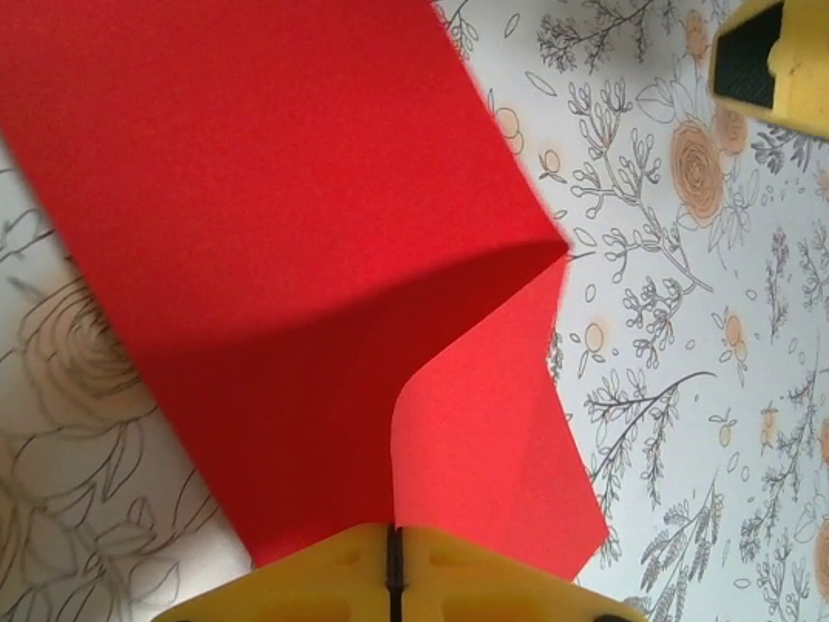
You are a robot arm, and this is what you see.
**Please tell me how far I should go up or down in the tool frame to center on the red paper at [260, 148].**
Up 5.3 centimetres

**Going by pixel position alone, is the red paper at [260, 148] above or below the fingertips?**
Above

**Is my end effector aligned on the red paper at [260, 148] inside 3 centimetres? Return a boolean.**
False

